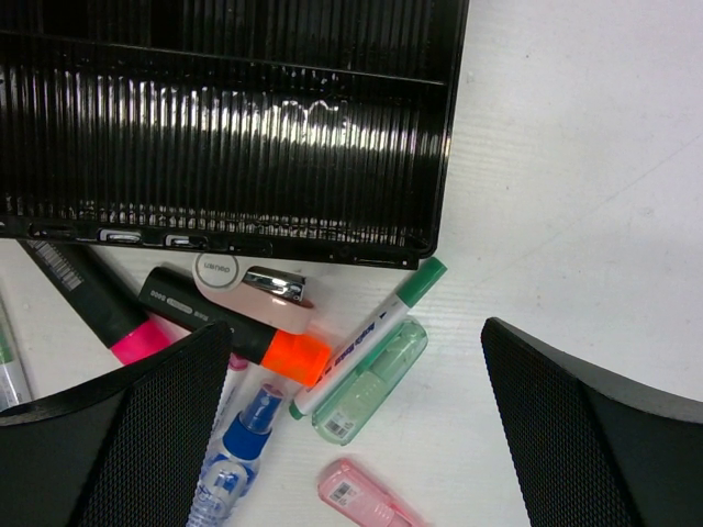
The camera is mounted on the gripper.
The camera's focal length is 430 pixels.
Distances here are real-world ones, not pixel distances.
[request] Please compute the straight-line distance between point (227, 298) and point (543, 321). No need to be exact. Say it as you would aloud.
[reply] eighteen centimetres
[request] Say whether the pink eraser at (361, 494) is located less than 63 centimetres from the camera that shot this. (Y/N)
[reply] Y
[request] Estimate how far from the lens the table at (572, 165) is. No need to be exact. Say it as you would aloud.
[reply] twenty-four centimetres
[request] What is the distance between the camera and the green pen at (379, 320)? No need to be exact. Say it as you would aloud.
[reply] twenty-four centimetres
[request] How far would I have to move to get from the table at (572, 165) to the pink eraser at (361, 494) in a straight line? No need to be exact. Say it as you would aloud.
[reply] twenty-three centimetres
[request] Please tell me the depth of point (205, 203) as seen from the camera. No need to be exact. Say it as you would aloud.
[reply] twenty-two centimetres
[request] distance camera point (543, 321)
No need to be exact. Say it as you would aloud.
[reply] twenty-six centimetres
